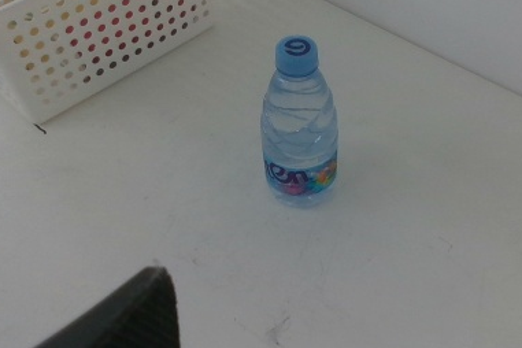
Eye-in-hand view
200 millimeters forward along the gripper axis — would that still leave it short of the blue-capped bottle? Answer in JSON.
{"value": true}

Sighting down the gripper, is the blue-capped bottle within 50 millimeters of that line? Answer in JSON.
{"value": false}

